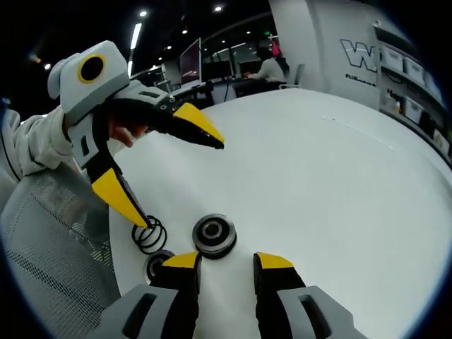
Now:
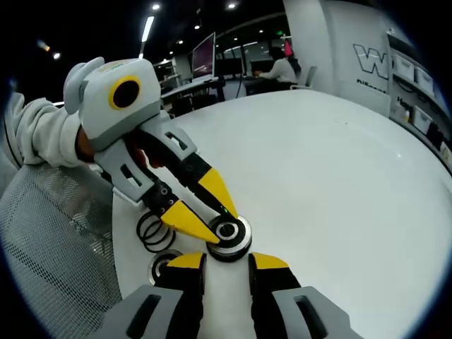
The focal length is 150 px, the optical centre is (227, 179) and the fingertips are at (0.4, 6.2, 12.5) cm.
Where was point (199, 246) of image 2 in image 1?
[190, 246]
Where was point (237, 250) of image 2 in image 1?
[222, 247]
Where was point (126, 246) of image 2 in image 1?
[122, 250]
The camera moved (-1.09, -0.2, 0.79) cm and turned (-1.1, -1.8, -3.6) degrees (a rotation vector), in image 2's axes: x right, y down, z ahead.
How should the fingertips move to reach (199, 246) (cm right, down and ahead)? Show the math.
In image 1: (190, 246)
Lens distortion: small
Corrected for the turn = (190, 246) rotated by (1.1, 1.8, 3.6) degrees = (191, 240)
Shift in x = 191 - 199 = -8 px, too small to triangulate
Depth by eye ≈ 13.5 cm
Right of the camera ≈ -2.8 cm
Down from the camera ≈ 6.6 cm
Offset = (right, down, depth) - fingertips = (-2.8, 6.6, 13.5) - (0.4, 6.2, 12.5) = (-3.2, 0.4, 1.0) cm
Is that point where the fingertips would close? maybe
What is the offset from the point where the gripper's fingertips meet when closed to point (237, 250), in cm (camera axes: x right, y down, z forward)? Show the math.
In image 1: (222, 247)
Lens distortion: too large to triangulate
Depth by eye ≈ 11.1 cm
Right of the camera ≈ 0.8 cm
Down from the camera ≈ 5.7 cm
Offset = (right, down, depth) - fingertips = (0.8, 5.7, 11.1) - (0.4, 6.2, 12.5) = (0.4, -0.5, -1.4) cm
Is that point where the fingertips would close? yes
